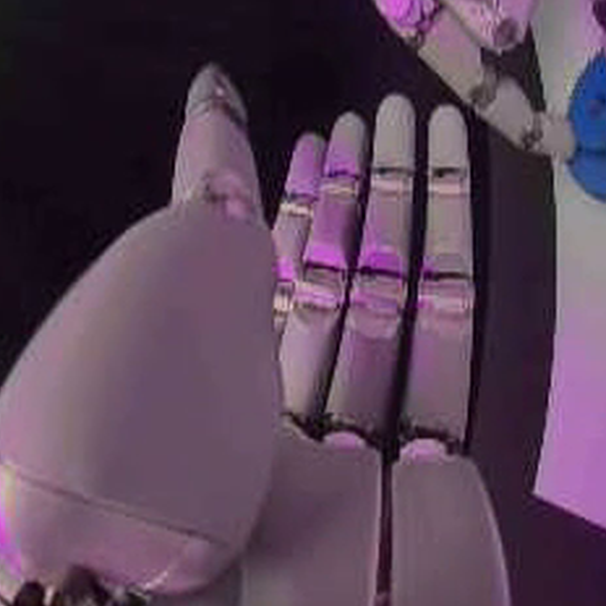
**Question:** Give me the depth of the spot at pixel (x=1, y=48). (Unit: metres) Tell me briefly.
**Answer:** Seen from the camera, the spot at pixel (x=1, y=48) lies at a depth of 0.577 metres.

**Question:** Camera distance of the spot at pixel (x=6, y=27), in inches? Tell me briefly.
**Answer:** The range from the camera to the spot at pixel (x=6, y=27) is 23.0 inches.

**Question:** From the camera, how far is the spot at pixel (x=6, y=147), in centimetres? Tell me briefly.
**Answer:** The spot at pixel (x=6, y=147) appears at a camera distance of 55.2 centimetres.

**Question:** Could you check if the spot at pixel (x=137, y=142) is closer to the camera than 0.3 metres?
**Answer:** no

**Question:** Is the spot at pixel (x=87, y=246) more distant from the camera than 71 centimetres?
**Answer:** no

